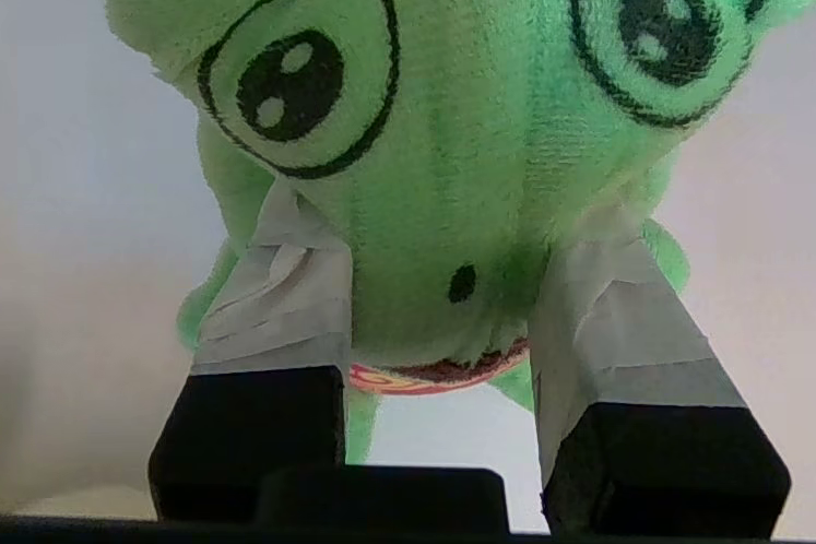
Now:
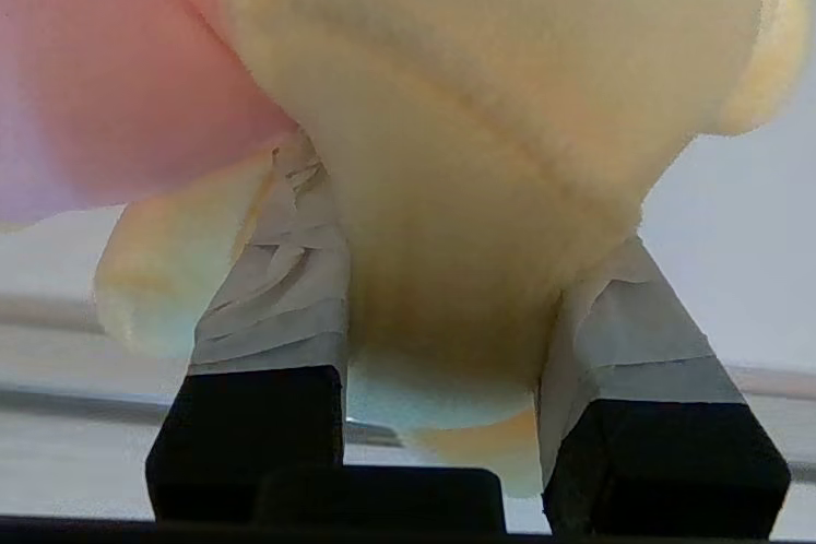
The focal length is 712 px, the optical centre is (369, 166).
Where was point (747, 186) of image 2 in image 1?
[496, 443]
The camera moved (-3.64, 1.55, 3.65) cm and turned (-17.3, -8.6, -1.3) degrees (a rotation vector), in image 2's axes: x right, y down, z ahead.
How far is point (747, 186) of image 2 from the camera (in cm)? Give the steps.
Same point in image 1: (496, 443)
Lens distortion: small
Without the rotation = (496, 443) rotated by (17.3, 8.6, 1.3) degrees = (594, 224)
Disparity in x = 594 − 747 = -153 px
Pixels from centre = 594 − 369 = 225 px
Depth = (focal length × move right − pixels from centre × move ahead) ÷ disparity = (712 × (-3.64) − 225 × 3.65) ÷ (-153) = (-2591.68 − 821.25) ÷ (-153) = -3412.93 ÷ (-153) = 22.3 cm
